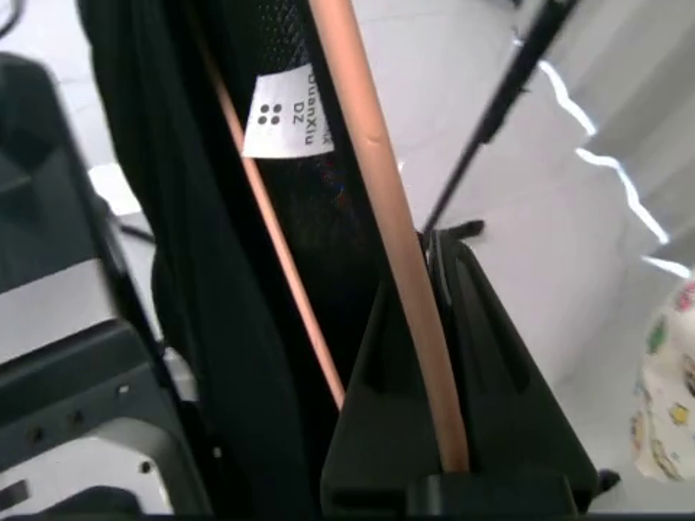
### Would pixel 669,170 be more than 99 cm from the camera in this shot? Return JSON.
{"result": true}

